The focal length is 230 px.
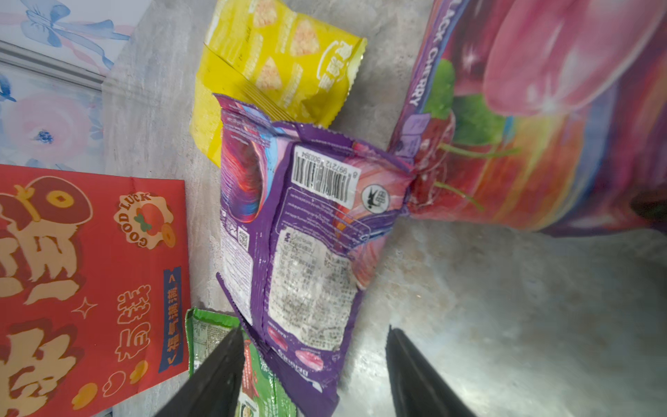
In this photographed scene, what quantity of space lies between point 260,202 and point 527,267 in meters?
0.129

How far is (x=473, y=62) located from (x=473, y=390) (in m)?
0.131

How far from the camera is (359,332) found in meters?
0.146

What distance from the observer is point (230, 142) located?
14.6 cm

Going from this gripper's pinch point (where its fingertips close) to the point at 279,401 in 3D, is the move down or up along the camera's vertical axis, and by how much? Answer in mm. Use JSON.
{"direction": "down", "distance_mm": 90}

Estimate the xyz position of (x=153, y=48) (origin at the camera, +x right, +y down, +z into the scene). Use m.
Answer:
(-0.239, -0.221, 0.344)

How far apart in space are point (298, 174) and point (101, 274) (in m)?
0.198

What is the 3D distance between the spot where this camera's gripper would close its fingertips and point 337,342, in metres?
0.041

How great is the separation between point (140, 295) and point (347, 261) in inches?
8.58

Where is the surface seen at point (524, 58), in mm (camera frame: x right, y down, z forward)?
(61, -41, 69)

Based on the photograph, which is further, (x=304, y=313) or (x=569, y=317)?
(x=304, y=313)

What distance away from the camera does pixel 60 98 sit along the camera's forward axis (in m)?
0.521

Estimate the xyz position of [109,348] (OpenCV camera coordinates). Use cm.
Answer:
(-17.6, 11.2, 19.9)

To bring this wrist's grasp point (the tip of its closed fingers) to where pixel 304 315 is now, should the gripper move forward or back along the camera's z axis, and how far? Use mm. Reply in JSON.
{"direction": "forward", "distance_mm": 35}

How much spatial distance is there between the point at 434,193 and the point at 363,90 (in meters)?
0.089

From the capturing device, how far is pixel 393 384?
0.089 m

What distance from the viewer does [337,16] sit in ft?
0.510

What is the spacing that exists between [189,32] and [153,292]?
27.8 cm

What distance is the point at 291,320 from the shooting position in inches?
5.26

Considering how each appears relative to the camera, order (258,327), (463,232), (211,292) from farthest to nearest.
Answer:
(211,292)
(258,327)
(463,232)

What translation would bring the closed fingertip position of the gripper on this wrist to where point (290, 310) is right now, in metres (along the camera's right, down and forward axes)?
(-0.013, 0.004, 0.039)

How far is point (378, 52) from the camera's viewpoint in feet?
0.456

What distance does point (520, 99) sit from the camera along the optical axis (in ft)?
0.221

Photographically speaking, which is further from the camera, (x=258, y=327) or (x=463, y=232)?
(x=258, y=327)

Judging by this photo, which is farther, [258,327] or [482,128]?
[258,327]

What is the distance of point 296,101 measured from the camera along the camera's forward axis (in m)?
0.151

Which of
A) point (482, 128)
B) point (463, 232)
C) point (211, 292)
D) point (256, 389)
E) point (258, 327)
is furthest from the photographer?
point (211, 292)
